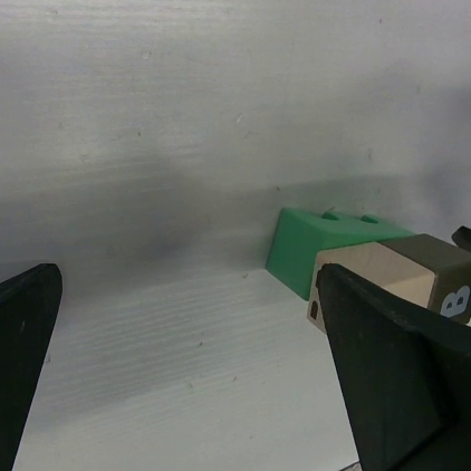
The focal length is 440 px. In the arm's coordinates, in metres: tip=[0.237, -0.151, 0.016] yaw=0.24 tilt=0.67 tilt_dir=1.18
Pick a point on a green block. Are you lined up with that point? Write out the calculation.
Green block: pixel (305, 234)
Where the gripper would land if lowered straight down: (165, 273)
Offset right in the picture: about 0.052 m
Offset up in the picture: about 0.013 m
Picture right, in the arm's axes = (cos(yaw), sin(yaw)) = (cos(0.24), sin(0.24)) = (0.971, 0.238)
Picture up, in the arm's axes = (-sin(yaw), cos(yaw)) = (-0.238, 0.971)
Move = offset right * picture right + offset up * picture up = 0.052 * (0.971, 0.238) + 0.013 * (-0.238, 0.971) = (0.047, 0.025) m
Target = tip + move = (0.237, -0.151) + (0.047, 0.025) = (0.284, -0.126) m
Length of the move = sqrt(0.047^2 + 0.025^2) = 0.053 m
Lined up (within 0.02 m)? 0.053 >= 0.02, so no
